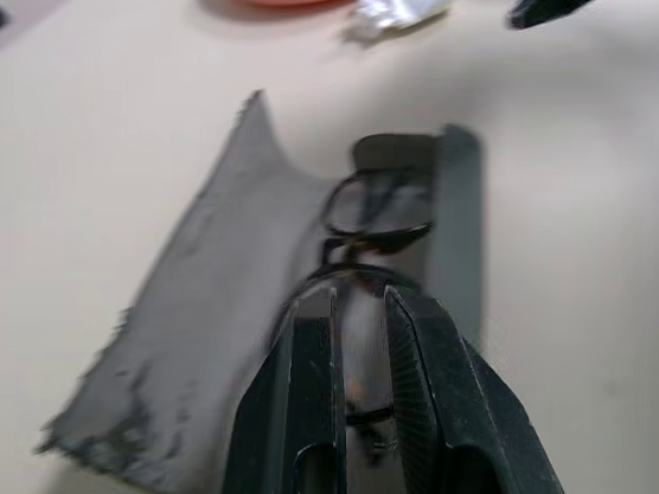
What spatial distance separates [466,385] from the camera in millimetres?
66

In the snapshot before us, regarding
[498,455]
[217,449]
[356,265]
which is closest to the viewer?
[498,455]

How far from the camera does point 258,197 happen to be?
219mm

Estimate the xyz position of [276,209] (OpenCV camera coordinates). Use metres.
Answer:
(-0.024, -0.017, 0.215)

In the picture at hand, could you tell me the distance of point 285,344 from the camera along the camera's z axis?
0.248ft

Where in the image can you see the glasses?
(371, 219)

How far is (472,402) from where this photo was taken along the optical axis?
64 millimetres

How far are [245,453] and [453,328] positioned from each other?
3.8 cm

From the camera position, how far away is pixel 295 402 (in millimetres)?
64

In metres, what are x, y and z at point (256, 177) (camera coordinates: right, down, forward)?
(-0.035, -0.034, 0.227)

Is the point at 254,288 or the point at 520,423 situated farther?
the point at 254,288

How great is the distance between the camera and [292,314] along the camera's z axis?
8.2 cm

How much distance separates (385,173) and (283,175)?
0.162ft

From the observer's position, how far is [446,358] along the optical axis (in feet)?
0.230

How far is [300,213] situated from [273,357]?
0.142 m

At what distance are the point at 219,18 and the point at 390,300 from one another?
1.210 ft

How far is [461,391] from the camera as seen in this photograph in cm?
6.5

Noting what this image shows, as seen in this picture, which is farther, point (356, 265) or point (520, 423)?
point (356, 265)
